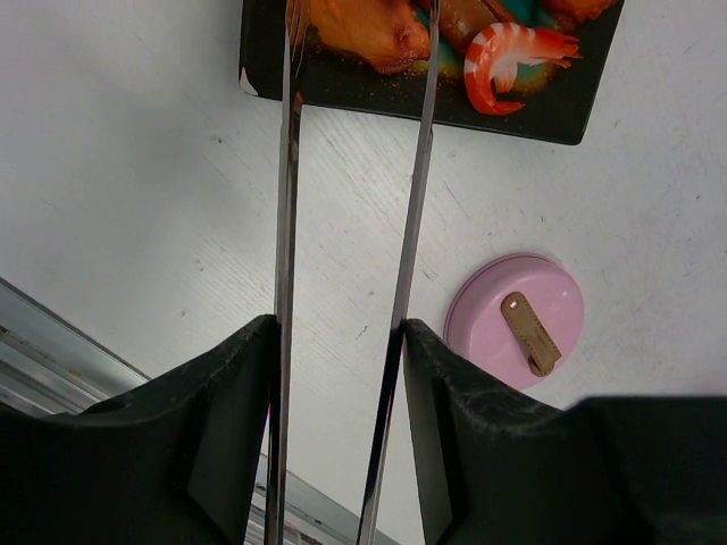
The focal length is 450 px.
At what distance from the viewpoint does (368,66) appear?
0.230 m

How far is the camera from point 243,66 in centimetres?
21.1

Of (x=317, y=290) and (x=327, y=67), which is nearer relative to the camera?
(x=327, y=67)

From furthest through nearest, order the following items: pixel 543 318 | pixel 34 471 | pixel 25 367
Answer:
pixel 543 318 > pixel 25 367 > pixel 34 471

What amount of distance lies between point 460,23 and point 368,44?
2.11 inches

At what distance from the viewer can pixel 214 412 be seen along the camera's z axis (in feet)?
0.287

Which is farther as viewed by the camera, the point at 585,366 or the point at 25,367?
the point at 585,366

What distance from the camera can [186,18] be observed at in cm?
21.8

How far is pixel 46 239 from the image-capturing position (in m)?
0.235

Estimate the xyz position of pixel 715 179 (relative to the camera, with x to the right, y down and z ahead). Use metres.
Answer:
(0.289, -0.078, 0.354)

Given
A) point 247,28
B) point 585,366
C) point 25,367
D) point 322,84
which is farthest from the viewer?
point 585,366

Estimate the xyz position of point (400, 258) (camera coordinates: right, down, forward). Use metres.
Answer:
(0.030, -0.012, 0.299)

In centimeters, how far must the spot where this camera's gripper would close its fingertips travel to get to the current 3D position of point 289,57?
13.7

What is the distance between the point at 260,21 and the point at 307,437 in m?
0.271

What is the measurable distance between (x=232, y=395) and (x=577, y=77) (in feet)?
0.873

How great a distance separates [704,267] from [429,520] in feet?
1.360

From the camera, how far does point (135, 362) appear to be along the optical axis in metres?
0.275

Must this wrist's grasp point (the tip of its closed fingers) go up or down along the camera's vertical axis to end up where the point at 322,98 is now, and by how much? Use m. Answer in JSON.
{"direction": "up", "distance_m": 0.108}

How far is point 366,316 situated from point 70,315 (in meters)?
0.179

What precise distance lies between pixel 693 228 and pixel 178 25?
406 millimetres

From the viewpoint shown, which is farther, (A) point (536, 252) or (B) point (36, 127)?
(A) point (536, 252)

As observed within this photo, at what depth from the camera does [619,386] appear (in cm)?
41.3

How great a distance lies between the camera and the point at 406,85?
23.8 cm

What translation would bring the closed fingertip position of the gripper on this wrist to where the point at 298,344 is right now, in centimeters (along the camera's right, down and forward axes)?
(-3.3, 2.9, 15.2)

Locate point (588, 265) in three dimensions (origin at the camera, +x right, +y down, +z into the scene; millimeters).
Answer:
(184, -9, 348)

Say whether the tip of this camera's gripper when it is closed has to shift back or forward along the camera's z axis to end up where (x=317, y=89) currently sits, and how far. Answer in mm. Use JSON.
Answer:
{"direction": "forward", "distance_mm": 75}

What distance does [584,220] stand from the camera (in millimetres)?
332
